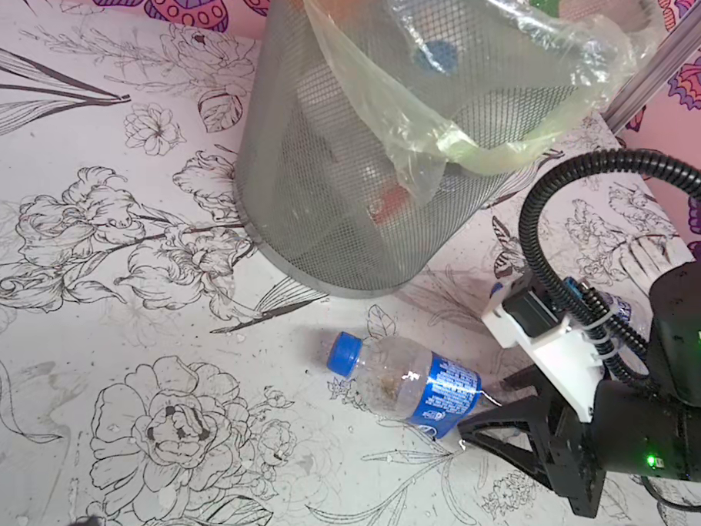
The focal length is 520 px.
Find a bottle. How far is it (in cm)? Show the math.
Location: (419, 388)
Edges: (332, 346), (468, 414)
Span in pixels = sqrt((468 - 332)^2 + (414 - 346)^2) = 152 px
True span: about 12.0 cm
Depth = focal length * true span / span in pixels = 520 * 12.0 / 152 = 41.1 cm
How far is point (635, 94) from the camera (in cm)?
88.3
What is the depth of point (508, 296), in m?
0.342
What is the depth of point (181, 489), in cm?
34.6
